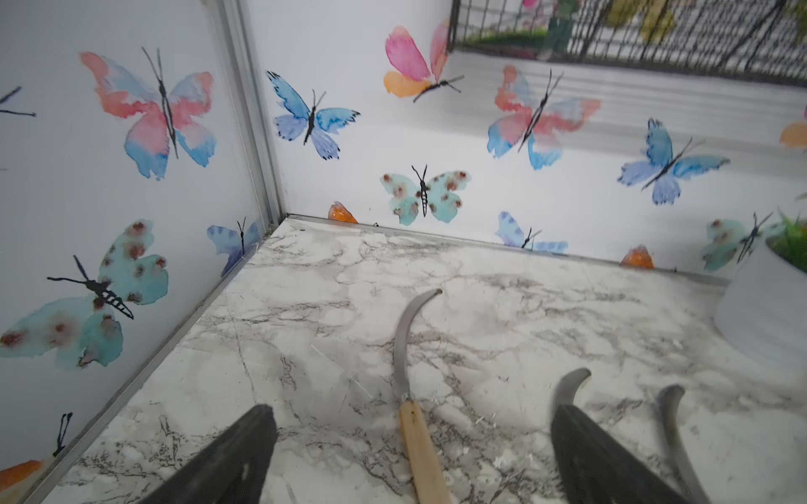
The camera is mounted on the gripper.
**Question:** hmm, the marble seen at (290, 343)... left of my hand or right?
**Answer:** left

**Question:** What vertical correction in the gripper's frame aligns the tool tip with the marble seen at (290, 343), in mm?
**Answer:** down 132

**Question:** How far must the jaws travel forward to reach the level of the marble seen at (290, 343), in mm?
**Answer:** 175

